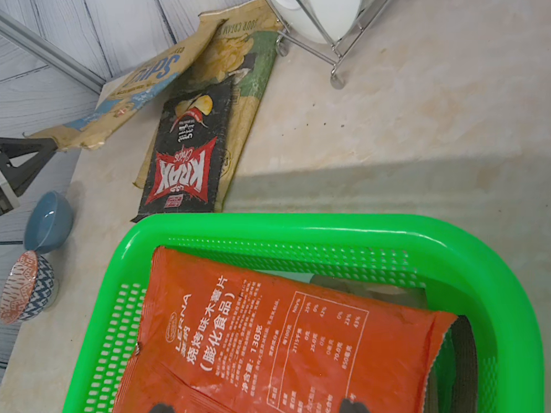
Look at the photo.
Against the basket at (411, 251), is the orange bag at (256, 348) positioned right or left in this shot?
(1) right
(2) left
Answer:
(2) left
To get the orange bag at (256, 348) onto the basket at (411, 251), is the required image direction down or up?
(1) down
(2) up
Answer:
(2) up
